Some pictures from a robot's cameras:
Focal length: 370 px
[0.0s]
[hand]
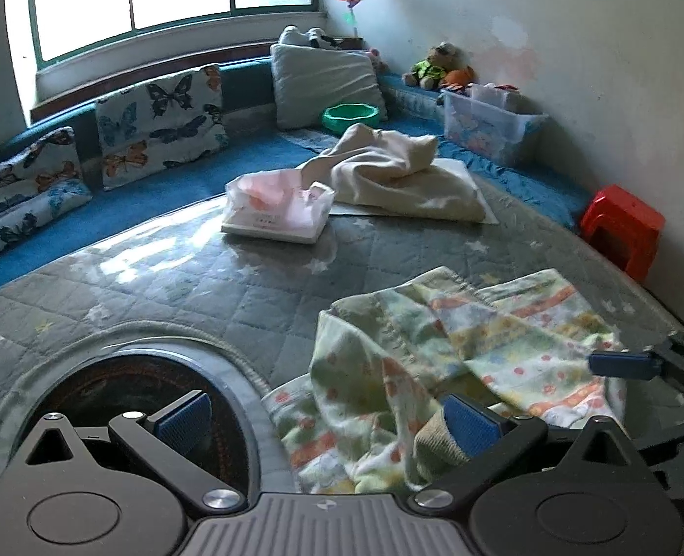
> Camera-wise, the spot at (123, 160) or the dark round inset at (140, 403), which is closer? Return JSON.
{"estimate": "dark round inset at (140, 403)"}
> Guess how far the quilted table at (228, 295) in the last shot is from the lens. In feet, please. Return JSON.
{"estimate_ft": 1.1}
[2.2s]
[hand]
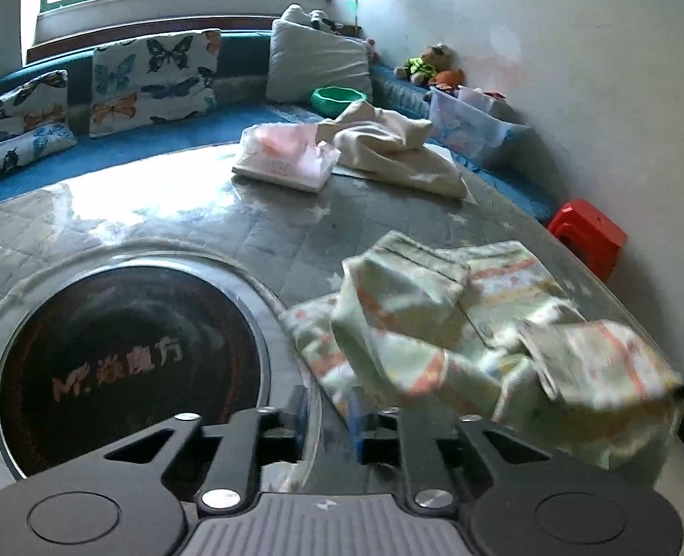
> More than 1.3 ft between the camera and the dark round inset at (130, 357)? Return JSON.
{"estimate": false}
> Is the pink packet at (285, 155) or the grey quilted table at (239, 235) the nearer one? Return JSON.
{"estimate": "grey quilted table"}
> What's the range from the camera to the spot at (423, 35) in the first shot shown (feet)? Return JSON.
{"estimate_ft": 5.6}
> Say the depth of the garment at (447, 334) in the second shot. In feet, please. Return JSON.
{"estimate_ft": 1.0}
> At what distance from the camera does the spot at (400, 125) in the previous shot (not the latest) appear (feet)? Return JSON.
{"estimate_ft": 5.6}
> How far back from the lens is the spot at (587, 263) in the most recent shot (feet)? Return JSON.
{"estimate_ft": 3.7}
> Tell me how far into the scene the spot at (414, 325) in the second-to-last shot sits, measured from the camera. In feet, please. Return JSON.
{"estimate_ft": 1.0}
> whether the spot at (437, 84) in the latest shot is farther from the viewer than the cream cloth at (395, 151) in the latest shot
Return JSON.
{"estimate": true}
